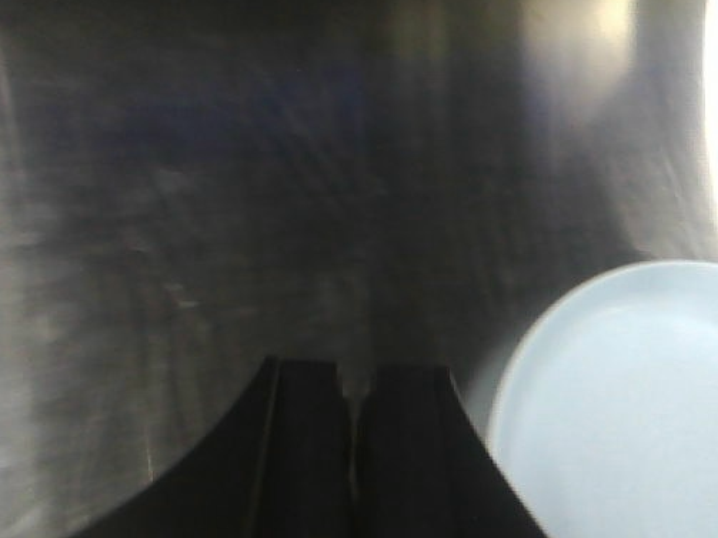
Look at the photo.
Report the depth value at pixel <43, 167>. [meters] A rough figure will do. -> It's 0.24 m away.
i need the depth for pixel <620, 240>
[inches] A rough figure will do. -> The camera is 11 in from pixel <620, 240>.
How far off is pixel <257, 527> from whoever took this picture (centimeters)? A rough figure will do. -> Roughly 8 cm from the viewpoint.
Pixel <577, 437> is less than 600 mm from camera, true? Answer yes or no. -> Yes
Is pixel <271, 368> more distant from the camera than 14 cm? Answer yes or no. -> No
